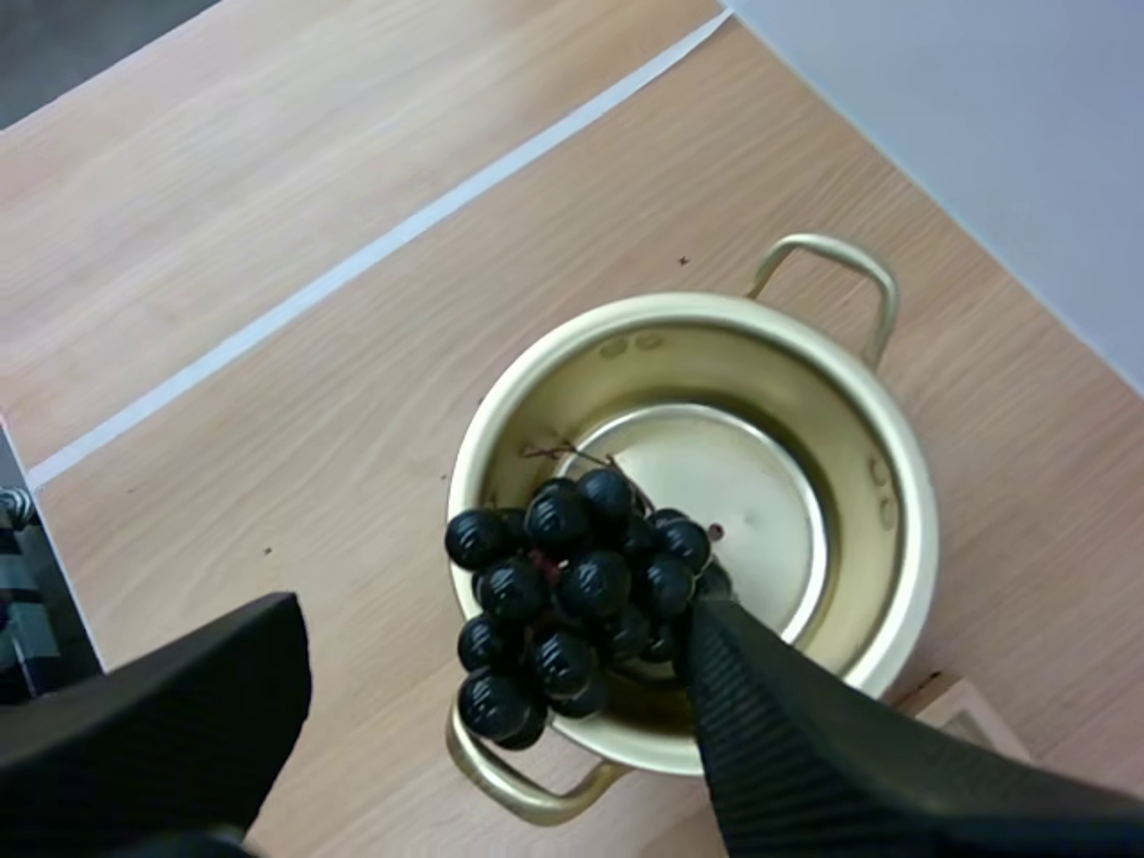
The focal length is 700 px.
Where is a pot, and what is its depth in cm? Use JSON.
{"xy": [744, 420], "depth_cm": 31.0}
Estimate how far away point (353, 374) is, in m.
0.345
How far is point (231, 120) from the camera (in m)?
0.401
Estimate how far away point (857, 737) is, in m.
0.068
